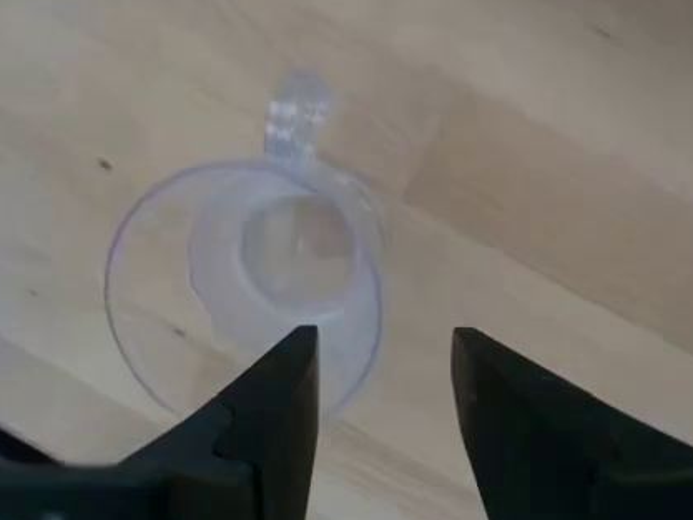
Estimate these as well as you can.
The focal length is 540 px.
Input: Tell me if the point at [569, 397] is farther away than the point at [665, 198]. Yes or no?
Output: No
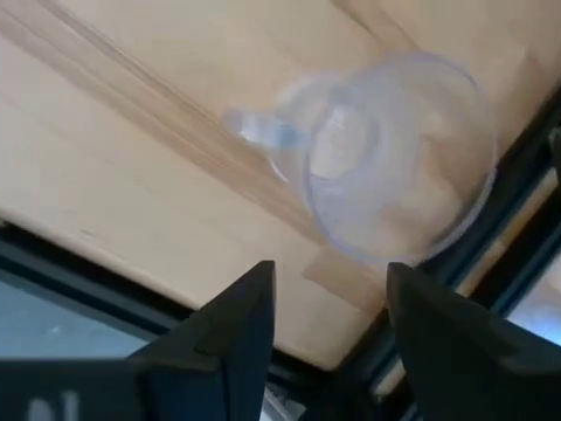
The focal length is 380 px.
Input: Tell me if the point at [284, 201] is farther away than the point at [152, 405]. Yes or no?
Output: Yes
